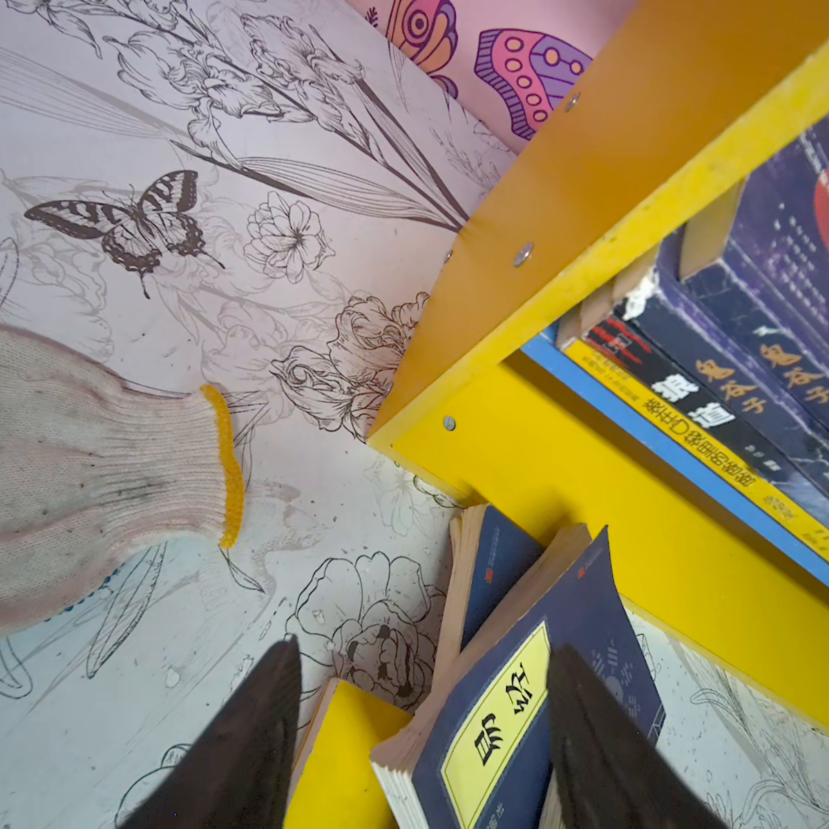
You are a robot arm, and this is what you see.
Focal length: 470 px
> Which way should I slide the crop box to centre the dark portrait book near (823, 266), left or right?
Right
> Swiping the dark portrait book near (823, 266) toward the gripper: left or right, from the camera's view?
Left
